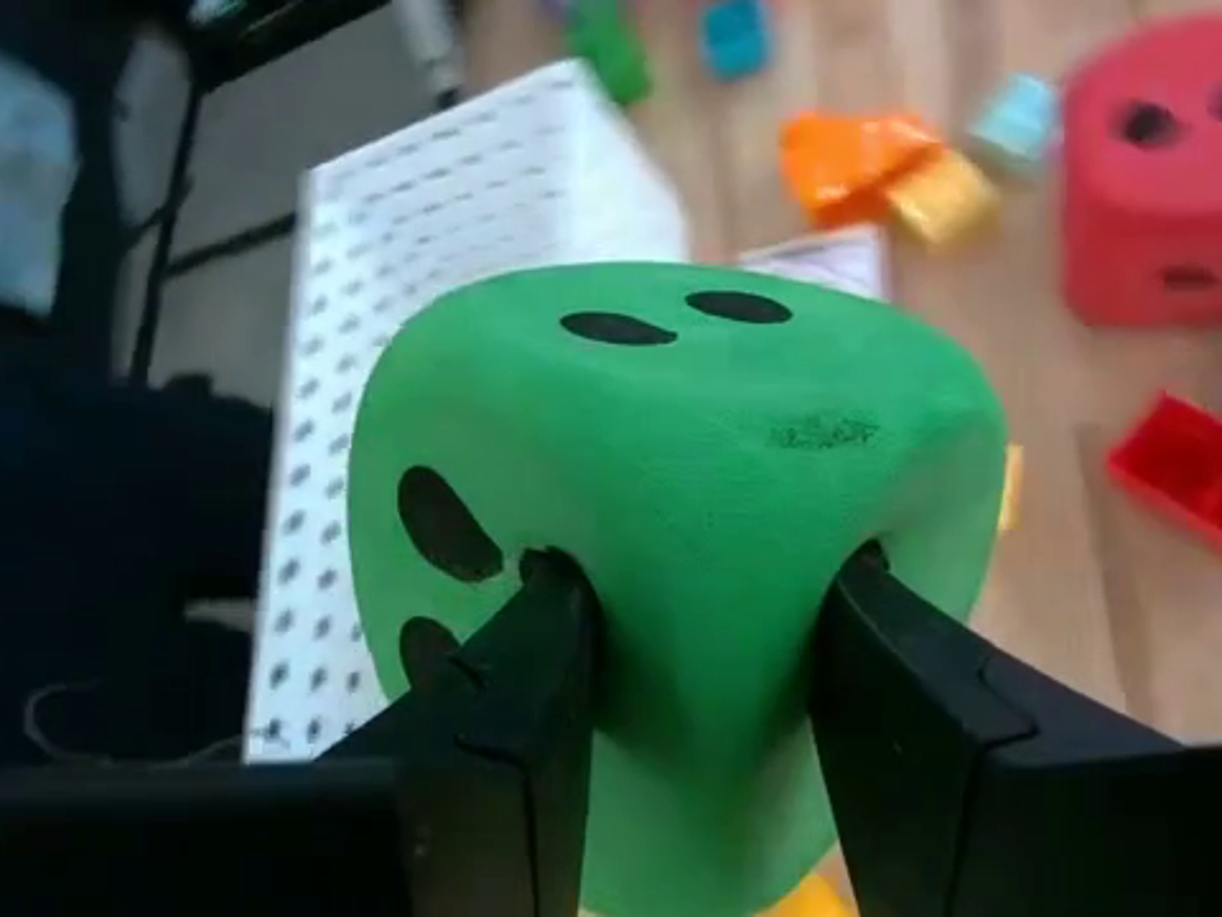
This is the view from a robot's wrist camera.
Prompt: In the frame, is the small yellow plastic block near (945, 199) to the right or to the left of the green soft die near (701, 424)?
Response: right

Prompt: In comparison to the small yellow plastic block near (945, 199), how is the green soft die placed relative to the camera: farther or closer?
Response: closer

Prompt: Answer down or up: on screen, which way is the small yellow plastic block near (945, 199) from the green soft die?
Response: up

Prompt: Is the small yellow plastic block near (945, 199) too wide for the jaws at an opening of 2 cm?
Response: yes

